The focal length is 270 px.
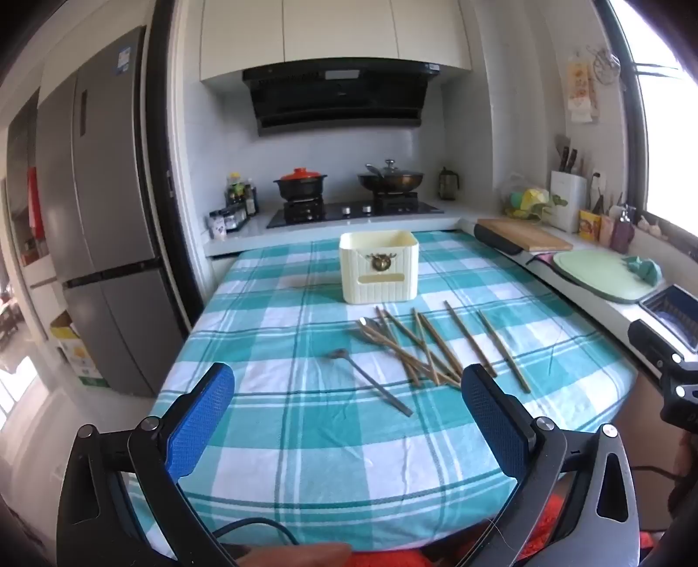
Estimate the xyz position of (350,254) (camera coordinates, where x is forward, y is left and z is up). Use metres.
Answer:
(0.528, -0.006, 0.067)

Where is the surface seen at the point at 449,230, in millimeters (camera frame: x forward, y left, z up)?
(1022, -412, 237)

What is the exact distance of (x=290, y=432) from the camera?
0.988 ft

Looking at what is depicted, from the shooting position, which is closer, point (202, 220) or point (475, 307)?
point (475, 307)

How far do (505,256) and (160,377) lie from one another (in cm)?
161.9

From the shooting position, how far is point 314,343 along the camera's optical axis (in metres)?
0.467

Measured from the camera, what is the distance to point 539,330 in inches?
16.83

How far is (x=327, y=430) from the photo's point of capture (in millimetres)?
304

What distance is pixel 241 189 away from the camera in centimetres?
125.1

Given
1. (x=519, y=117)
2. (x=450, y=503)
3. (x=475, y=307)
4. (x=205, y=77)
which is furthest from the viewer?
(x=519, y=117)

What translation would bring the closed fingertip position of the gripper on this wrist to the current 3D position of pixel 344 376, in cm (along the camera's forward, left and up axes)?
(26.2, 0.3, -9.6)

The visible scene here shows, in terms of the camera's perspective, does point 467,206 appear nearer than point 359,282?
No

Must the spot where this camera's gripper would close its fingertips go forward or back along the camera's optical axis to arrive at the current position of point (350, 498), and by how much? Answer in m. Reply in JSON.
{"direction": "forward", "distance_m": 0.088}

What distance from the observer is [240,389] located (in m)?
0.371

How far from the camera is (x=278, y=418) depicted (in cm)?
32.3

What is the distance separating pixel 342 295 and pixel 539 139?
3.654 feet

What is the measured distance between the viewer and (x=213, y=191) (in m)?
1.057

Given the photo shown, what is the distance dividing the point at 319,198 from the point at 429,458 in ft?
3.782

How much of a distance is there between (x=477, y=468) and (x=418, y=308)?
1.182 feet

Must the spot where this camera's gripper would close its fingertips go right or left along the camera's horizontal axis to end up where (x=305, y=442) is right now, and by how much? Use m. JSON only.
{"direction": "left", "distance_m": 0.051}

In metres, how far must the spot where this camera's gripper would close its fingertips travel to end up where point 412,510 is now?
0.213

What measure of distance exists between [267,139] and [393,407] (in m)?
1.450

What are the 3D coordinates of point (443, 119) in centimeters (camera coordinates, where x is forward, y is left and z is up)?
(130.9, -57.8, 101.6)

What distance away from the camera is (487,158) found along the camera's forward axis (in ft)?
3.358

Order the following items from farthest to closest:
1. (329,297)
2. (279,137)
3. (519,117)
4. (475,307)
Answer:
(279,137) > (519,117) > (329,297) > (475,307)

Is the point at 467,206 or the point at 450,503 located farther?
the point at 467,206

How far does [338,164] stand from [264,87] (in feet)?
1.961
